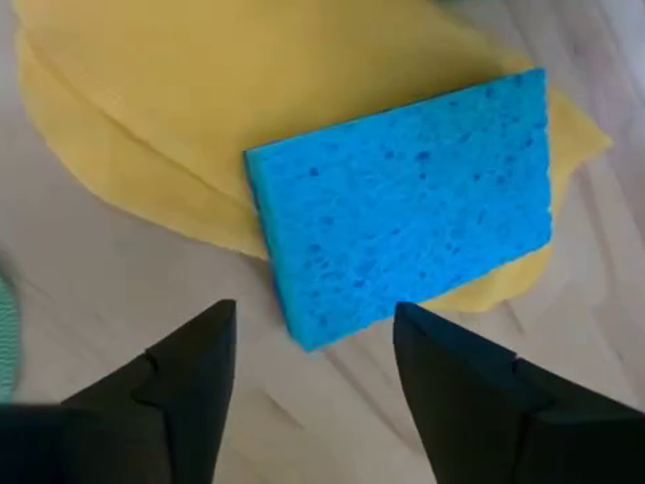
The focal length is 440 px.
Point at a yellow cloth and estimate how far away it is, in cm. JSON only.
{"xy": [182, 93], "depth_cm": 12.0}
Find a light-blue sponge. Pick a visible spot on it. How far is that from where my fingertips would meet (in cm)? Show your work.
Where the fingertips would meet: pixel (318, 319), depth ≈ 10.9 cm
Light-blue sponge: pixel (410, 202), depth ≈ 13.6 cm
Forward = object depth - fingertip depth = 13.6 - 10.9 = 2.7 cm
Right of the fingertips ≈ 3.1 cm
Down from the fingertips ≈ -3.2 cm
Straight-line distance = sqrt(forward^2 + right^2 + down^2) = sqrt(2.7^2 + 3.1^2 + (-3.2)^2) = 5.2 cm
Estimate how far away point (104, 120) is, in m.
0.117
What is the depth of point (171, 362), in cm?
7.2
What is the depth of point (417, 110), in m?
0.131
